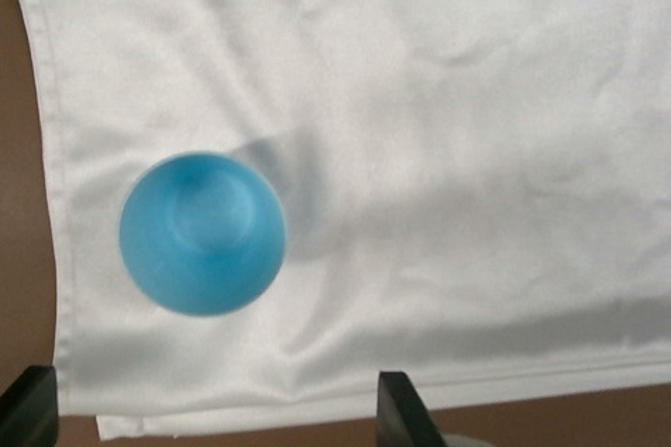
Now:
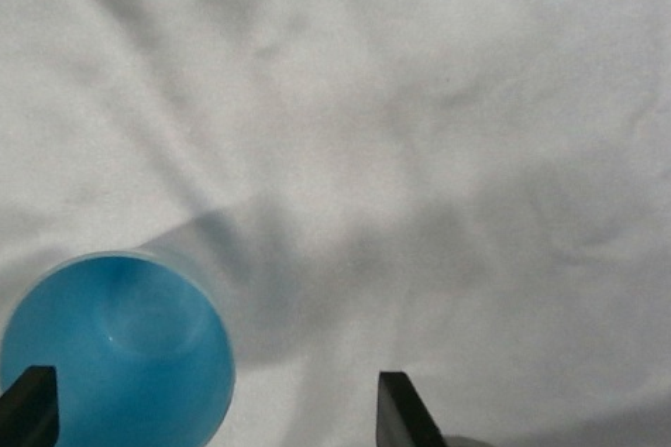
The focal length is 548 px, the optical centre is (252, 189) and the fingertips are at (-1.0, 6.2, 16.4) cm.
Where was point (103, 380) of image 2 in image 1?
[175, 261]
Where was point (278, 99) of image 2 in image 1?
[318, 52]
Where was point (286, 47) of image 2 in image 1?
[327, 11]
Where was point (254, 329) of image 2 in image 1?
[289, 233]
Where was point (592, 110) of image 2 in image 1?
[568, 74]
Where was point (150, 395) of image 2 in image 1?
[211, 273]
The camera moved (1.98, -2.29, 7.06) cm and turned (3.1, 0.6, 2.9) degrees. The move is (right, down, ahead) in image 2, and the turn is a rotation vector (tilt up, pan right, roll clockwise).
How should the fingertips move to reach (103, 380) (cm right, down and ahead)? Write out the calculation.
Same point in image 1: (175, 261)
Lens distortion: small
Without the rotation = (175, 261) rotated by (-3.1, -0.6, -2.9) degrees = (173, 296)
Shift in y = 296 - 380 = -84 px
Pixels from centre = 296 - 189 = 107 px
Depth = (focal length * move down - pixels from centre * move ahead) / shift = (548 * (-2.29) - 107 * 7.06) / (-84) = (-1254.92 - 755.42) / (-84) = -2010.34 / (-84) = 23.9 cm
Right of the camera = (x - centre x) * depth / focal length = (103 - 252) * 23.9 / 548 = -6.5 cm
Down from the camera = (y - centre y) * depth / focal length = (380 - 189) * 23.9 / 548 = 8.3 cm
Offset = (right, down, depth) - fingertips = (-6.5, 8.3, 23.9) - (-1.0, 6.2, 16.4) = (-5.5, 2.1, 7.5) cm
Between the fingers? no
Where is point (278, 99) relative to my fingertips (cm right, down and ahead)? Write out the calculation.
Same point in image 1: (318, 52)
Lens distortion: small
Without the rotation = (318, 52) rotated by (-3.1, -0.6, -2.9) degrees = (305, 80)
Shift in x = 305 - 278 = 27 px
Pixels from centre = 305 - 252 = 53 px
Depth = (focal length * move right - pixels from centre * move ahead) / shift = (548 * 1.98 - 53 * 7.06) / 27 = (1085.04 - 374.18) / 27 = 710.86 / 27 = 26.3 cm
Right of the camera = (x - centre x) * depth / focal length = (278 - 252) * 26.3 / 548 = 1.2 cm
Down from the camera = (y - centre y) * depth / focal length = (99 - 189) * 26.3 / 548 = -4.3 cm
Offset = (right, down, depth) - fingertips = (1.2, -4.3, 26.3) - (-1.0, 6.2, 16.4) = (2.2, -10.5, 9.9) cm
Between the fingers? no
